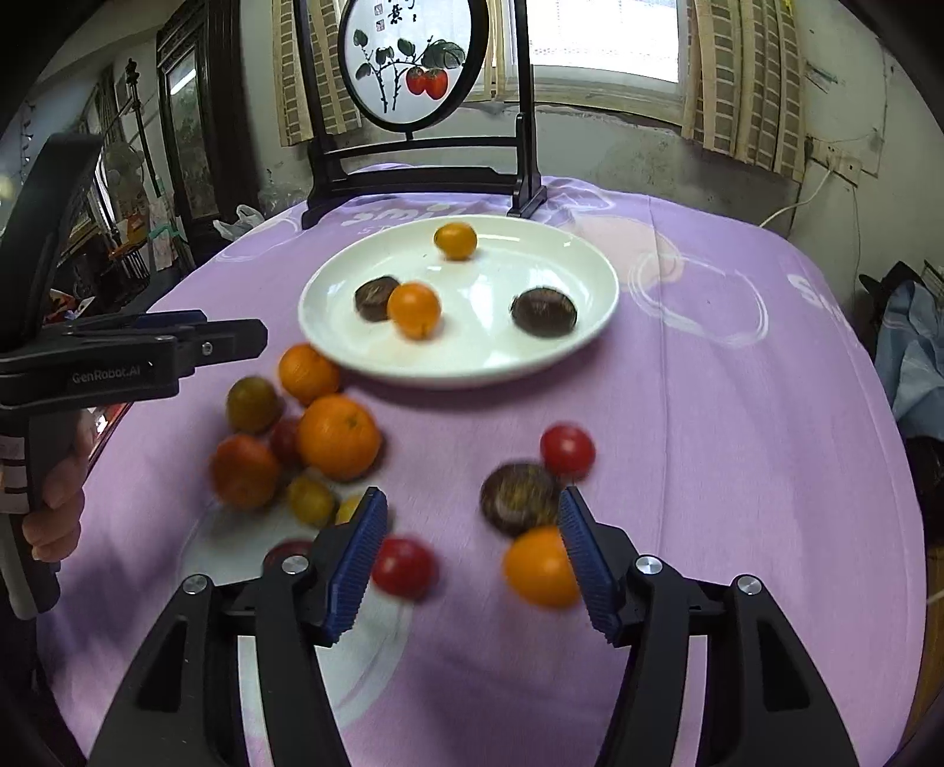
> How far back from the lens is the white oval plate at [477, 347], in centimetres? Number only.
25
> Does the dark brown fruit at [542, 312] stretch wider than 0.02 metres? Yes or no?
yes
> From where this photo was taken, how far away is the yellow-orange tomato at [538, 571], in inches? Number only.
5
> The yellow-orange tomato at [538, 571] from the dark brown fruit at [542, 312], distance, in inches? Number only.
7
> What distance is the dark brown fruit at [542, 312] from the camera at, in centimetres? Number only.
24
